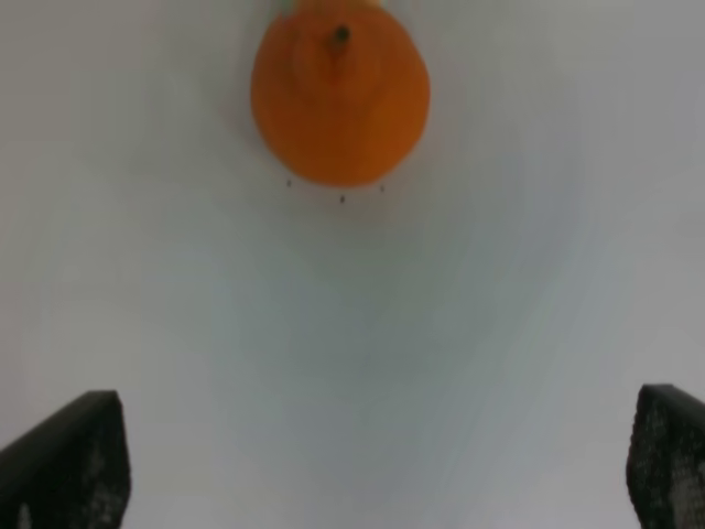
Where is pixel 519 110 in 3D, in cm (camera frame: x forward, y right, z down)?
(35.7, 8.7, -8.2)

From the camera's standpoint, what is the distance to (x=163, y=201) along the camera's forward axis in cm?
35.0

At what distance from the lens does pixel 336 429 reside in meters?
0.33

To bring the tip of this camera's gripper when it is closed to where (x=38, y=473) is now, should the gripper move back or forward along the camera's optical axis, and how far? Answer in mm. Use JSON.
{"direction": "back", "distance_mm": 22}

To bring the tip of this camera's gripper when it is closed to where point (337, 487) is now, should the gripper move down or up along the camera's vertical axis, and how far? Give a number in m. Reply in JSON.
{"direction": "down", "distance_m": 0.079}

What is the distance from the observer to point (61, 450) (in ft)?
0.34

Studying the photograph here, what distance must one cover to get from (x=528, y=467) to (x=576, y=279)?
0.318 feet

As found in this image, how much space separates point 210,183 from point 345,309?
96 millimetres

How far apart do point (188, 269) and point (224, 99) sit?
93 mm

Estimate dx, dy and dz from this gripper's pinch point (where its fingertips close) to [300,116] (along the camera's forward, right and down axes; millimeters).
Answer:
(176, -27, -96)

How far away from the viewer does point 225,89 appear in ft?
1.18

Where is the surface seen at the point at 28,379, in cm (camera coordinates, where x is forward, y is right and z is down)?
(33.6, -16.2, 5.7)

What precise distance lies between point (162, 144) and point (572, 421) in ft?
0.83

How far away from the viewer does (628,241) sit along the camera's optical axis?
346 mm

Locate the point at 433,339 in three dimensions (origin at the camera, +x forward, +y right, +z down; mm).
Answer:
(339, 40, 38)

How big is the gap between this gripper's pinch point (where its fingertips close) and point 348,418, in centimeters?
21.8

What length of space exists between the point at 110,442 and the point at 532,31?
322mm

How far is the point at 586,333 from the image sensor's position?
13.36 inches

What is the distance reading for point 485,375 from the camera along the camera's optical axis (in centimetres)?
33.6

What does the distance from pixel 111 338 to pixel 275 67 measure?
158mm

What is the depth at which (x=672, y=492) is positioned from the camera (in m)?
0.12

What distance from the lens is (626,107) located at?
35.8 cm
